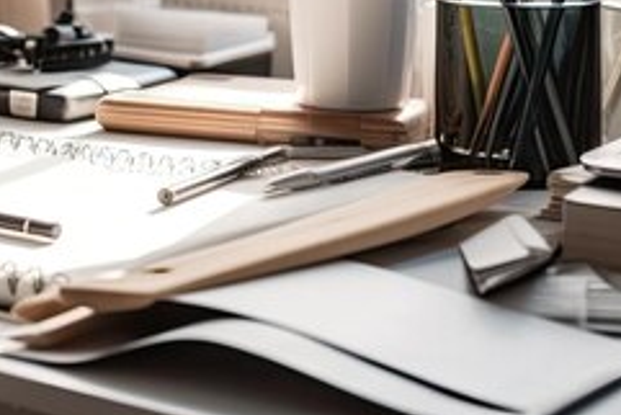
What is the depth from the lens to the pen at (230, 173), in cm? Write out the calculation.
Opposite edges: (156, 201), (288, 151)
Real size across the line of sight ≈ 9.7 cm
Size in the image = √((288 − 156)² + (201 − 151)²) = 141 px
Focal length ≈ 2060 px
Depth = focal length × real size ÷ size in the image = 2060 × 9.7 ÷ 141 = 141.7 cm
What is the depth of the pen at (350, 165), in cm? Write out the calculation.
Opposite edges: (265, 187), (437, 150)
Real size across the line of sight ≈ 12.0 cm
Size in the image = √((437 − 265)² + (187 − 150)²) = 176 px
Depth = focal length × real size ÷ size in the image = 2060 × 12.0 ÷ 176 = 140.5 cm
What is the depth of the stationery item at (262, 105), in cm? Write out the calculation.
Opposite edges: (99, 101), (429, 122)
Real size across the line of sight ≈ 25.5 cm
Size in the image = √((429 − 99)² + (122 − 101)²) = 331 px
Depth = focal length × real size ÷ size in the image = 2060 × 25.5 ÷ 331 = 158.7 cm
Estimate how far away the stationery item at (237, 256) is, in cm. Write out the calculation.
Opposite edges: (21, 320), (522, 173)
Real size across the line of sight ≈ 29.3 cm
Size in the image = √((522 − 21)² + (320 − 173)²) = 522 px
Depth = focal length × real size ÷ size in the image = 2060 × 29.3 ÷ 522 = 115.6 cm
